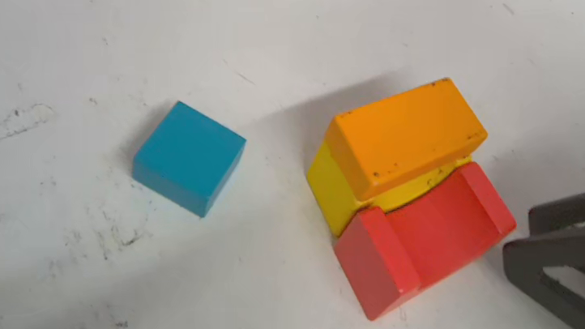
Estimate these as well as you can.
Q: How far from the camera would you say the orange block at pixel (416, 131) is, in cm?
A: ~20.5 centimeters
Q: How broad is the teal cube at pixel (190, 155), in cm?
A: ~3.1 centimeters
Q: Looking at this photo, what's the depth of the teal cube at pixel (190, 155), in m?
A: ~0.197 meters
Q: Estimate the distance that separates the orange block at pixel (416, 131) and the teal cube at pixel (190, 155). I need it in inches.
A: ~3.3 inches
